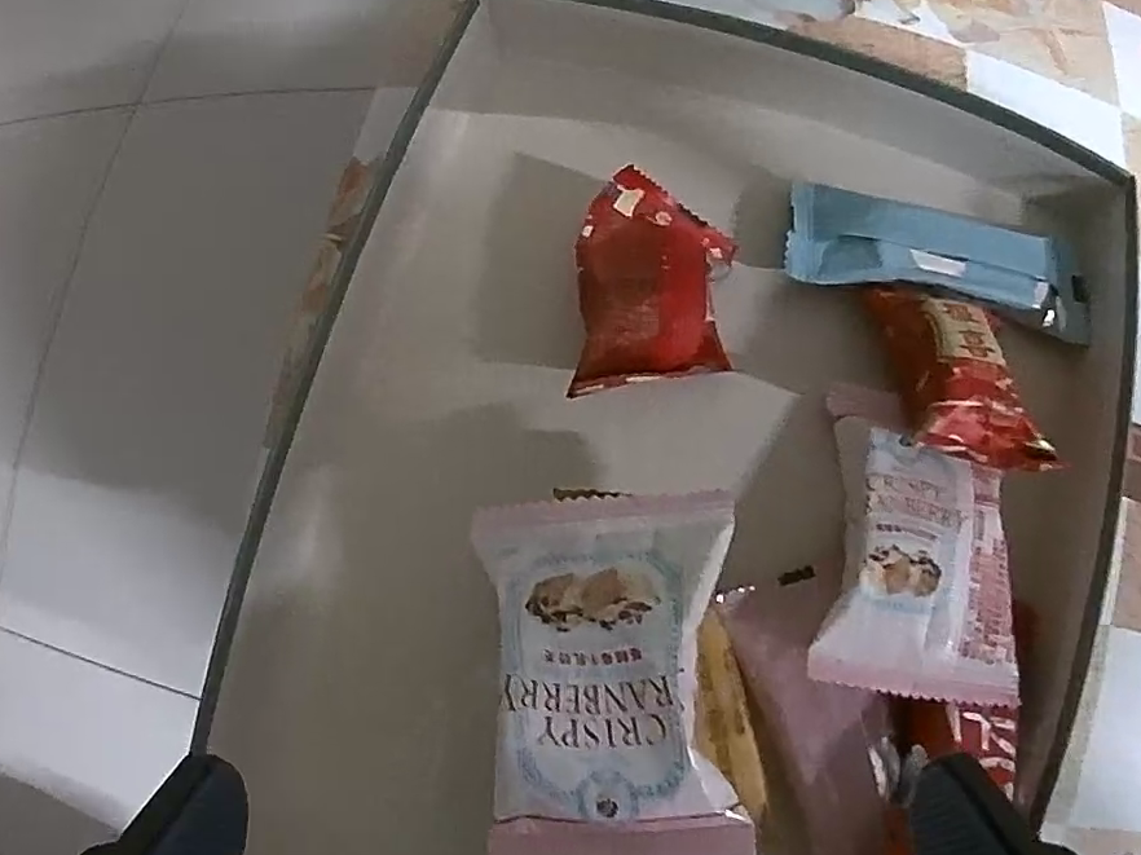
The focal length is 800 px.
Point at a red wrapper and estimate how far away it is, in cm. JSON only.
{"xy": [643, 256], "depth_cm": 18.6}
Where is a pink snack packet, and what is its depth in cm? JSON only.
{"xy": [599, 582], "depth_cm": 15.9}
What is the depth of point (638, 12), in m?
0.191
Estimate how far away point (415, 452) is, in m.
0.211
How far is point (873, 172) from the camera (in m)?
0.211
